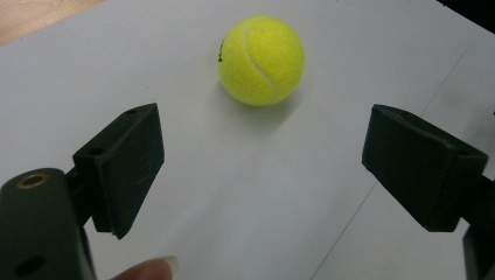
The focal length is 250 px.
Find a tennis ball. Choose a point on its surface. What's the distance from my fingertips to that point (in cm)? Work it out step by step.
Where the fingertips would meet: at (258, 129), depth ≈ 10.8 cm
Tennis ball: at (260, 58), depth ≈ 16.9 cm
Forward = object depth - fingertip depth = 16.9 - 10.8 = 6.1 cm
Right of the fingertips ≈ 0.4 cm
Down from the fingertips ≈ -5.0 cm
Straight-line distance = √(forward² + right² + down²) = √(6.1² + 0.4² + (-5.0)²) = 7.9 cm
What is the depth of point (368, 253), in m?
0.18
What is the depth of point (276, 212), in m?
0.18
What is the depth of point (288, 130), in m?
0.21
